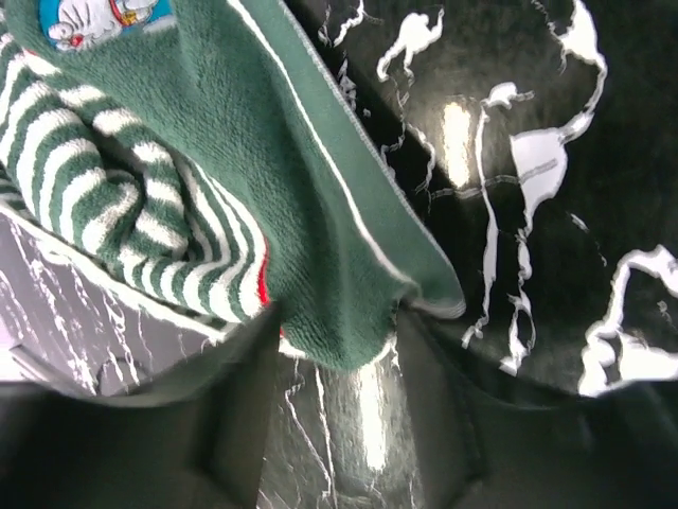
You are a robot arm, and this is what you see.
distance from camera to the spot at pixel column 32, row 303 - 17.8 inches.
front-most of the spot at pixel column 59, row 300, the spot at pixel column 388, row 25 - The spot at pixel column 388, row 25.
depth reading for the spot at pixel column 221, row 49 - 5.0 inches.
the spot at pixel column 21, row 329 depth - 21.0 inches.
